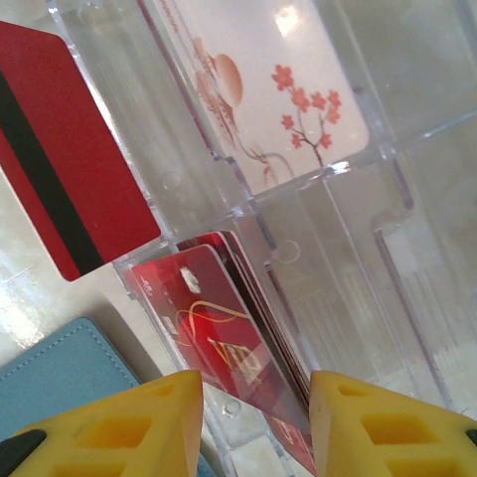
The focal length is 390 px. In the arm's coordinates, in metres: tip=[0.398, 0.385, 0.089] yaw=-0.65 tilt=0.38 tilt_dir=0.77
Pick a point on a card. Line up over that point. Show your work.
Card: at (264, 72)
Going straight down, the gripper lands at: (255, 379)
Error right in the image ≈ 0.001 m
Error up in the image ≈ 0.073 m
Image right, in the arm's axes = (cos(yaw), sin(yaw)) = (cos(-0.65), sin(-0.65)) = (0.796, -0.605)
Image up, in the arm's axes = (-sin(yaw), cos(yaw)) = (0.605, 0.796)
Move = error right × image right + error up × image up = 0.001 × (0.796, -0.605) + 0.073 × (0.605, 0.796) = (0.045, 0.058) m
New position = tip + move = (0.398, 0.385) + (0.045, 0.058) = (0.443, 0.443) m
Length of the move = √(0.045² + 0.058²) = 0.073 m
Lined up to begin with (within 0.02 m)? 0.073 ≥ 0.02, so no
